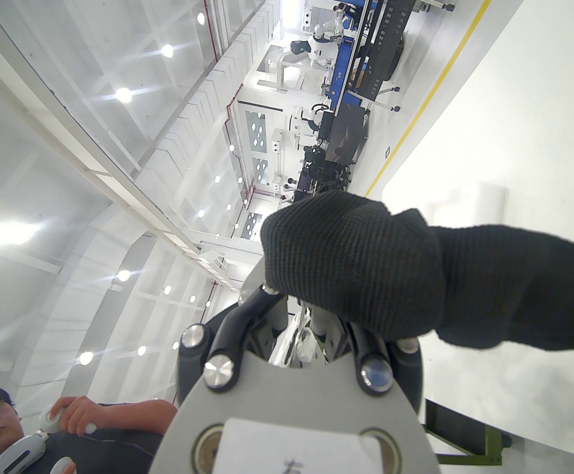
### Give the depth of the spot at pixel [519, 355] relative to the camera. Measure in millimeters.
238 mm.

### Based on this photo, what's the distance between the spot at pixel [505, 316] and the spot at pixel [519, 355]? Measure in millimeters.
251 mm.

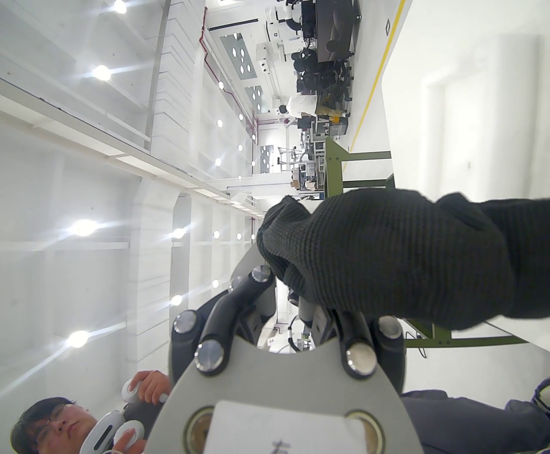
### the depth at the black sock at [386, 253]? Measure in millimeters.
65 mm.

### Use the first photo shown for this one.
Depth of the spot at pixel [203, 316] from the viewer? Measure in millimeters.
6991 mm.

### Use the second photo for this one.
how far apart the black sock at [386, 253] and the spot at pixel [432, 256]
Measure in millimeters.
13 mm.

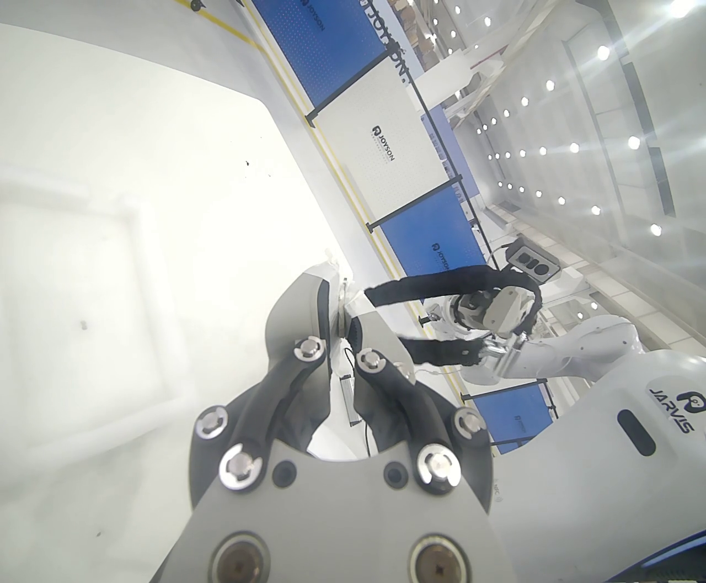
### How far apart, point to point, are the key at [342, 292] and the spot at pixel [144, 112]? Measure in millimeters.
493 mm.

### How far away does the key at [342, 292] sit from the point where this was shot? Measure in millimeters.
136 mm.

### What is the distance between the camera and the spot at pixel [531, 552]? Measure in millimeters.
339 mm.

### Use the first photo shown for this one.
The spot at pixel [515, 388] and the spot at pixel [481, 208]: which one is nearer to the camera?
The spot at pixel [515, 388].

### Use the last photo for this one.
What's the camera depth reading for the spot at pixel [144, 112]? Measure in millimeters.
392 mm.

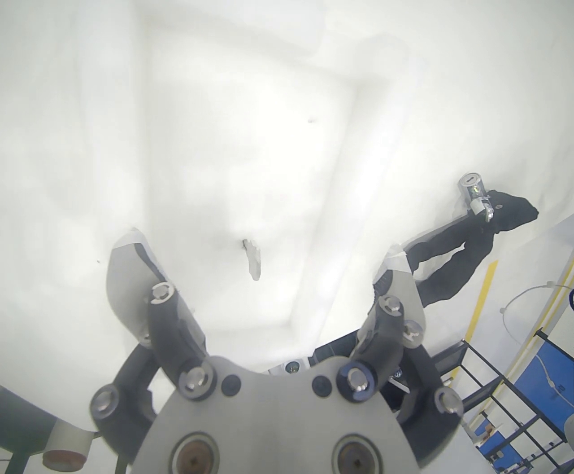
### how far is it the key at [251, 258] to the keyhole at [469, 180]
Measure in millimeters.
240 mm.

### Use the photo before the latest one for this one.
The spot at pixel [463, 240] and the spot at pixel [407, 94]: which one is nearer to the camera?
The spot at pixel [407, 94].

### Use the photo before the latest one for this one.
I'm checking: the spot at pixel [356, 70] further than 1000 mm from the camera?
Yes.

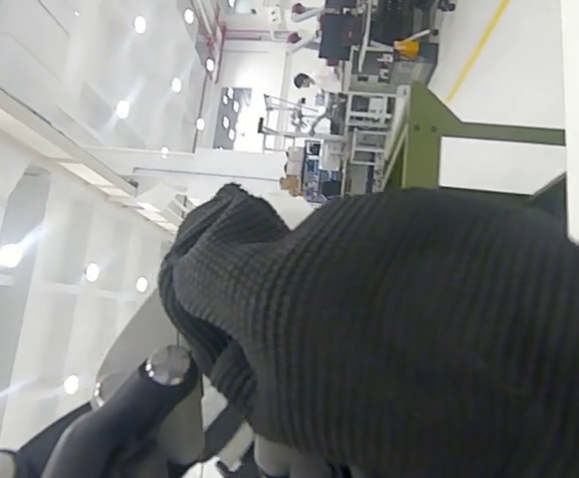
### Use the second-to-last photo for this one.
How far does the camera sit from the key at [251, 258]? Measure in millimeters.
173 mm.

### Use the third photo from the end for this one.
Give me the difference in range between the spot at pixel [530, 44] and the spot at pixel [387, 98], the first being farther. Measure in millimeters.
1807 mm.

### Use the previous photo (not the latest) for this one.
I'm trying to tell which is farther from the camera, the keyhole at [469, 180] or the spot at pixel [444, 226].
The spot at pixel [444, 226].

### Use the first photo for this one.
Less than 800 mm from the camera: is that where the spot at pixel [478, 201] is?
Yes.

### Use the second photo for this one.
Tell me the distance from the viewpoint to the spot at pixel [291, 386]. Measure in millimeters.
55 mm.

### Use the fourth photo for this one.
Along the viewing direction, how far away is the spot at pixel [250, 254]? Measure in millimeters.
173 mm.

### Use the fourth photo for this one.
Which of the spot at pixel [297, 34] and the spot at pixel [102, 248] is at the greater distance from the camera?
The spot at pixel [102, 248].

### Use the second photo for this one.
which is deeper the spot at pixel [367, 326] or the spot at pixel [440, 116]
The spot at pixel [440, 116].

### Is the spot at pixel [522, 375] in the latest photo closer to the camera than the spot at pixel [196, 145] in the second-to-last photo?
Yes.

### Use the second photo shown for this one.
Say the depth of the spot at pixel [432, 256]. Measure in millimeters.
62 mm.

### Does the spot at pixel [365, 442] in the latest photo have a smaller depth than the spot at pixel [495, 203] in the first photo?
Yes.

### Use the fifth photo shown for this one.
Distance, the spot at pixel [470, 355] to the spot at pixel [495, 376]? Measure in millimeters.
5 mm.

